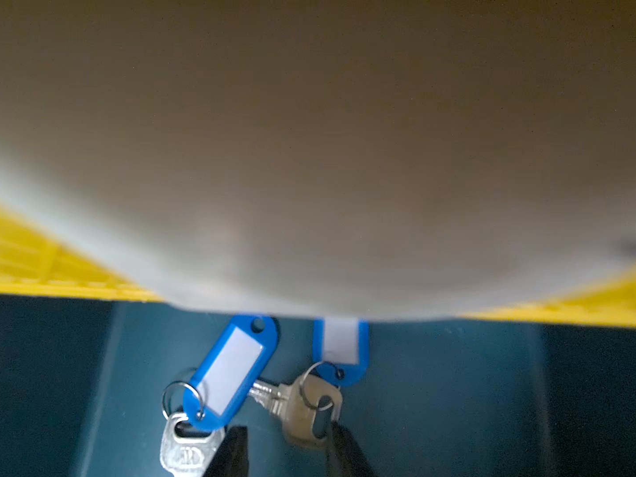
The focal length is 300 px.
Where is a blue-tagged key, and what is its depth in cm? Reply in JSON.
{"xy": [229, 371], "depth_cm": 12.9}
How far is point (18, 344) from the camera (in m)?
0.103
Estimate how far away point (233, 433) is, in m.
0.088
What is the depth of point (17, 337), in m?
0.102
